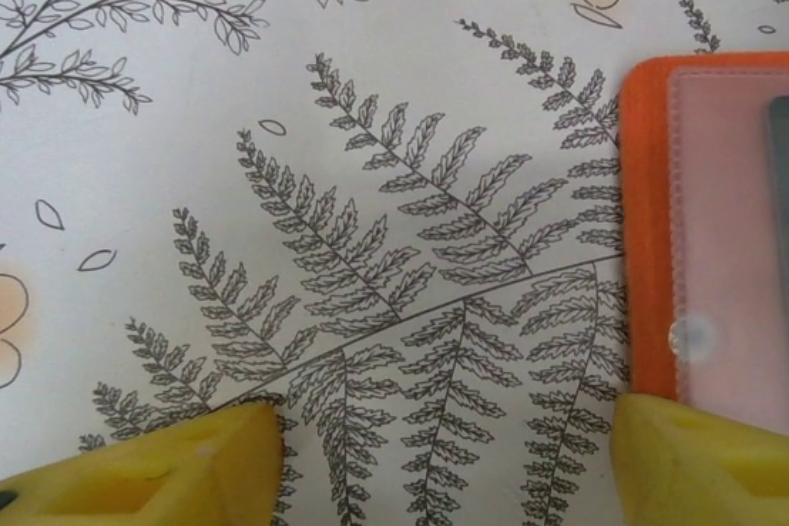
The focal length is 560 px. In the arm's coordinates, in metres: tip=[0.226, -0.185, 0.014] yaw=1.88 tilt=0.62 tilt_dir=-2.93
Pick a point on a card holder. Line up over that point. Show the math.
Card holder: at (709, 349)
Where the gripper would land: (444, 423)
Offset right in the image ≈ 0.045 m
Offset up in the image ≈ 0.012 m
Image right, in the arm's axes = (cos(yaw), sin(yaw)) = (cos(1.88), sin(1.88)) = (-0.304, 0.953)
Image up, in the arm's axes = (-sin(yaw), cos(yaw)) = (-0.953, -0.304)
Move = offset right * image right + offset up * image up = 0.045 * (-0.304, 0.953) + 0.012 * (-0.953, -0.304) = (-0.025, 0.039) m
New position = tip + move = (0.226, -0.185) + (-0.025, 0.039) = (0.201, -0.146) m
Length of the move = sqrt((-0.025)^2 + 0.039^2) = 0.046 m
Lined up to begin with (within 0.02 m)? 0.046 >= 0.02, so no
